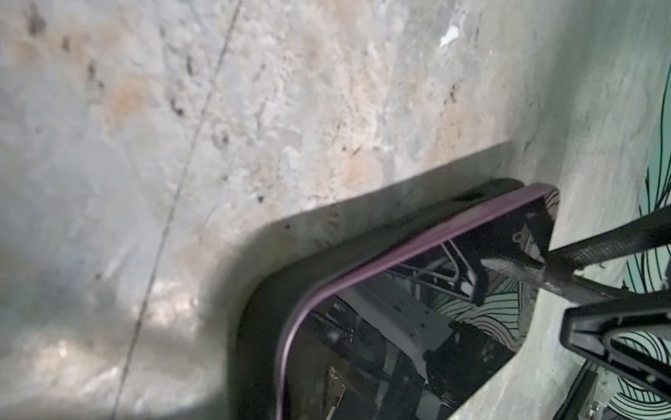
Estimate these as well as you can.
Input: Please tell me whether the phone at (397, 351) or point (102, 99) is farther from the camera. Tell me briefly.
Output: I think the phone at (397, 351).
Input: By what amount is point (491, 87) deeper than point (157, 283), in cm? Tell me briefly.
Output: Around 9.4 cm, I think.
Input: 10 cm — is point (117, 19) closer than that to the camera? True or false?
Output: True
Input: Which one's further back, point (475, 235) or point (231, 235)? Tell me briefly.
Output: Point (475, 235), I'd say.
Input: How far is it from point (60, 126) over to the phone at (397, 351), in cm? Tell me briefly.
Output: Around 9.0 cm, point to point.
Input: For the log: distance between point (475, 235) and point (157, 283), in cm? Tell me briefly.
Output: approx 9.4 cm
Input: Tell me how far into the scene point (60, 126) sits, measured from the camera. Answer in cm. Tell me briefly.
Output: About 5.8 cm.
